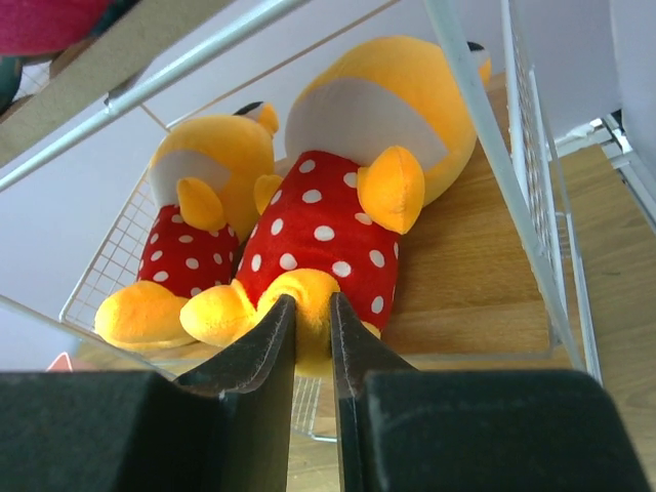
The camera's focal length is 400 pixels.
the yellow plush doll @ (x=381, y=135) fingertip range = 7.7 cm
